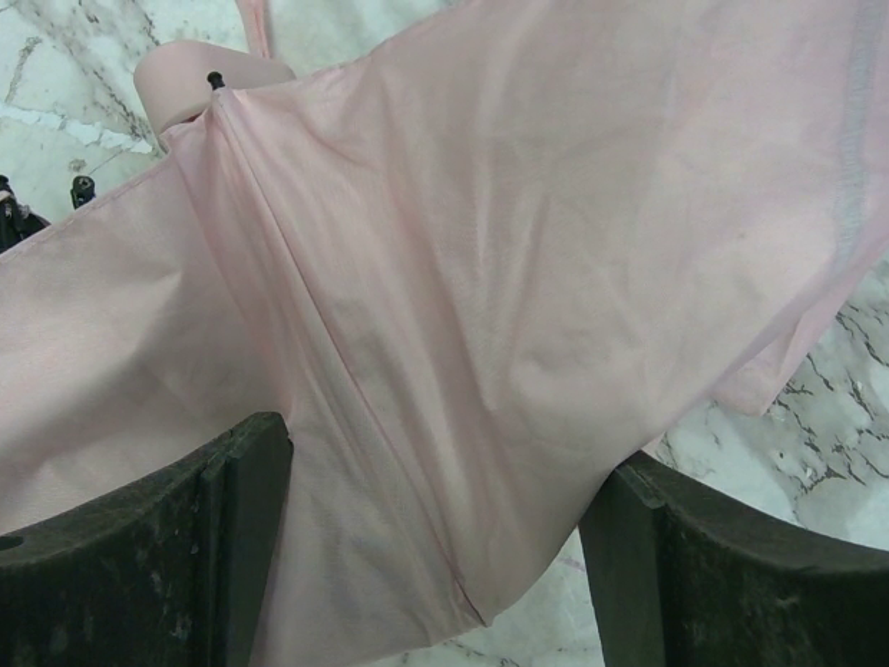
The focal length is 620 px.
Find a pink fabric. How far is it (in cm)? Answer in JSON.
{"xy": [521, 233], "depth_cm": 12.6}
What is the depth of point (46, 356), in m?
0.132
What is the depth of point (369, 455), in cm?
13.4
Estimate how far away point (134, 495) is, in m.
0.093
